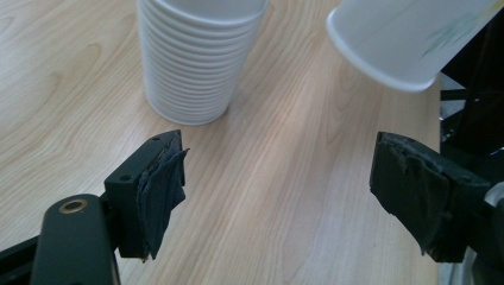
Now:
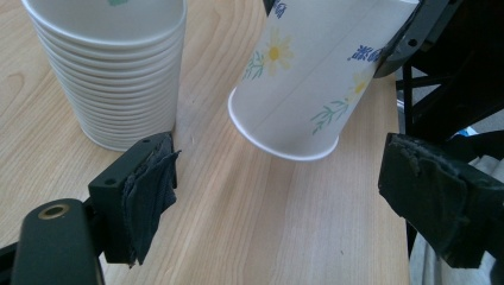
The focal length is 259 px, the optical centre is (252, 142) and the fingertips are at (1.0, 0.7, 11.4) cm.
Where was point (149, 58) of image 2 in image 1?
[227, 39]
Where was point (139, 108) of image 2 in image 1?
[208, 85]
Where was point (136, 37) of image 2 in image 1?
[221, 17]
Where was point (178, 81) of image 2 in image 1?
[242, 65]
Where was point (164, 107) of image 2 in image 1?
[229, 87]
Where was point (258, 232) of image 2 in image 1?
[298, 214]
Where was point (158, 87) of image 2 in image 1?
[229, 67]
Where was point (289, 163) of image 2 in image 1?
[331, 154]
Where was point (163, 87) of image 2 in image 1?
[232, 68]
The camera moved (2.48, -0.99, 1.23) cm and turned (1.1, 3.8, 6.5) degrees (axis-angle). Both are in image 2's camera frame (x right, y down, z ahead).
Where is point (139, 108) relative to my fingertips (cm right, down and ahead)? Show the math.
In image 1: (208, 85)
Lens distortion: small
Corrected for the turn = (208, 85) rotated by (-1.1, -3.8, -6.5) degrees = (184, 96)
Disparity in x = 184 - 139 = 45 px
Pixels from centre = 184 - 252 = -68 px
Depth = (focal length × move right - pixels from centre × move ahead) / disparity = (259 × 2.48 - (-68) × 1.23) / 45 = (642.32 - (-83.64)) / 45 = 725.96 / 45 = 16.1 cm
Right of the camera = (x - centre x) × depth / focal length = (139 - 252) × 16.1 / 259 = -7.0 cm
Down from the camera = (y - centre y) × depth / focal length = (108 - 142) × 16.1 / 259 = -2.1 cm
From the fingertips = (right, down, depth) - fingertips = (-7.0, -2.1, 16.1) - (1.0, 0.7, 11.4) = (-8.0, -2.8, 4.7) cm
Between the fingers? no
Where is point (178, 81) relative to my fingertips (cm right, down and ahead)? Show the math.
In image 1: (242, 65)
Lens distortion: small
Corrected for the turn = (242, 65) rotated by (-1.1, -3.8, -6.5) degrees = (216, 73)
Disparity in x = 216 - 178 = 38 px
Pixels from centre = 216 - 252 = -36 px
Depth = (focal length × move right - pixels from centre × move ahead) / disparity = (259 × 2.48 - (-36) × 1.23) / 38 = (642.32 - (-44.28)) / 38 = 686.6 / 38 = 18.1 cm
Right of the camera = (x - centre x) × depth / focal length = (178 - 252) × 18.1 / 259 = -5.2 cm
Down from the camera = (y - centre y) × depth / focal length = (81 - 142) × 18.1 / 259 = -4.3 cm
From the fingertips = (right, down, depth) - fingertips = (-5.2, -4.3, 18.1) - (1.0, 0.7, 11.4) = (-6.2, -5.0, 6.7) cm
Between the fingers? no
